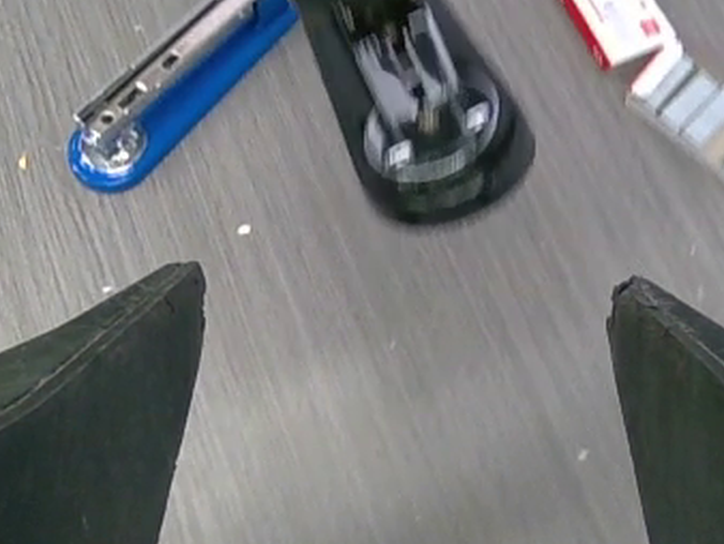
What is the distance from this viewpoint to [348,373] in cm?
35.9

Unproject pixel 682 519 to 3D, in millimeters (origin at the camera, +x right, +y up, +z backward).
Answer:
(42, -32, -111)

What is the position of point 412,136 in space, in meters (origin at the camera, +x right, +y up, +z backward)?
(0.010, 0.026, -0.160)

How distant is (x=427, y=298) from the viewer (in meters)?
0.37

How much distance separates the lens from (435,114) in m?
0.16

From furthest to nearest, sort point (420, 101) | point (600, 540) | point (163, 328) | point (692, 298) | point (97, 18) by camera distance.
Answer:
point (97, 18) → point (692, 298) → point (600, 540) → point (420, 101) → point (163, 328)

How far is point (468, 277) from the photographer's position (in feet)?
1.22

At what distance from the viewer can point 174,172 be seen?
379 mm

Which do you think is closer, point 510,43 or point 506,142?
point 506,142

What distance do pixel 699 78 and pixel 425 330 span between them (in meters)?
0.18

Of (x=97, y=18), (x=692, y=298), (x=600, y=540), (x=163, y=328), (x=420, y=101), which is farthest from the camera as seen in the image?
(x=97, y=18)

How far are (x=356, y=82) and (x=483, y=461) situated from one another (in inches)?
9.13

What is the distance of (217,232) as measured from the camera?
37.2cm

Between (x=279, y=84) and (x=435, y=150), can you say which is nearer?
(x=435, y=150)

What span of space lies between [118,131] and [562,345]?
0.690 feet

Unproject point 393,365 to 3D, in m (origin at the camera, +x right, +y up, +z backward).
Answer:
(0.013, -0.039, -0.360)

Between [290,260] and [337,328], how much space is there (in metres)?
0.04

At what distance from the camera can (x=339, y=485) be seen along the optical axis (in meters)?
0.35

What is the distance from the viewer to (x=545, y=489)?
1.146ft

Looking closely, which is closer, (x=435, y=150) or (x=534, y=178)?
(x=435, y=150)

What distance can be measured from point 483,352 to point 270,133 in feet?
0.45

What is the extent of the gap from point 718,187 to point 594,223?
0.215 feet

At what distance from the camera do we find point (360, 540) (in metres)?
0.34
